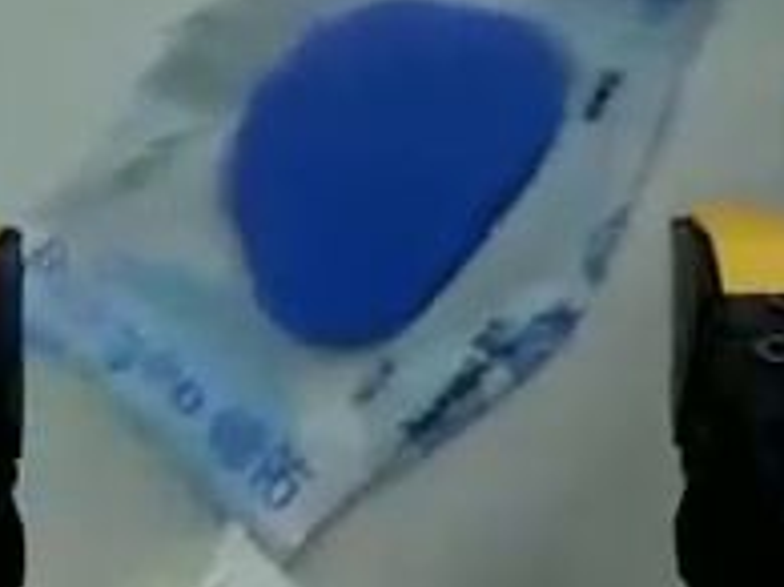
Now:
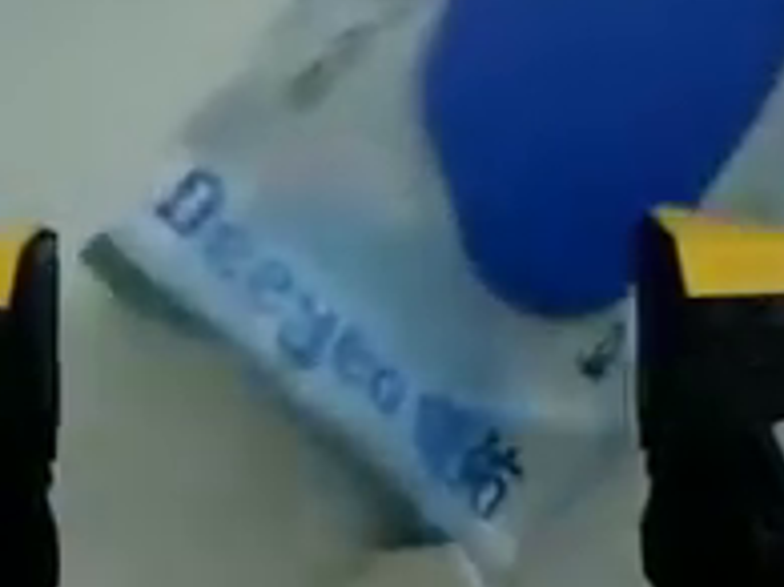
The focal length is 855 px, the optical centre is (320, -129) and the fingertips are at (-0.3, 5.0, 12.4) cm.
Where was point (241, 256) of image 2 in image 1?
[81, 298]
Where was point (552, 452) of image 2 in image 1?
[334, 459]
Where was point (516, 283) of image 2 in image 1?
[302, 323]
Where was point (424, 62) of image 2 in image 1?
[226, 160]
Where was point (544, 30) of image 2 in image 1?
[322, 133]
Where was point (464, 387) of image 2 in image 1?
[260, 403]
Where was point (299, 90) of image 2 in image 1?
[125, 180]
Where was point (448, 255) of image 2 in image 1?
[245, 301]
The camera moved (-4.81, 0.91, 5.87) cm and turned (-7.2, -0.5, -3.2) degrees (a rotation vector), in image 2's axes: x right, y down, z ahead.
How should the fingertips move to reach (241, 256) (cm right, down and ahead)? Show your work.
Match in image 1: (81, 298)
Lens distortion: too large to triangulate
Depth by eye: about 13.8 cm
Right of the camera: about -1.4 cm
Down from the camera: about 6.7 cm
From the fingertips = (right, down, depth) - fingertips = (-1.4, 6.7, 13.8) - (-0.3, 5.0, 12.4) = (-1.1, 1.7, 1.4) cm
Between the fingers? maybe
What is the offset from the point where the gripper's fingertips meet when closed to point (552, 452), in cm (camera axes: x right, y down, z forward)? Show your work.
Match in image 1: (334, 459)
Lens distortion: too large to triangulate
Depth by eye: about 13.5 cm
Right of the camera: about 4.6 cm
Down from the camera: about 11.4 cm
From the fingertips = (right, down, depth) - fingertips = (4.6, 11.4, 13.5) - (-0.3, 5.0, 12.4) = (4.9, 6.4, 1.1) cm
Between the fingers? no
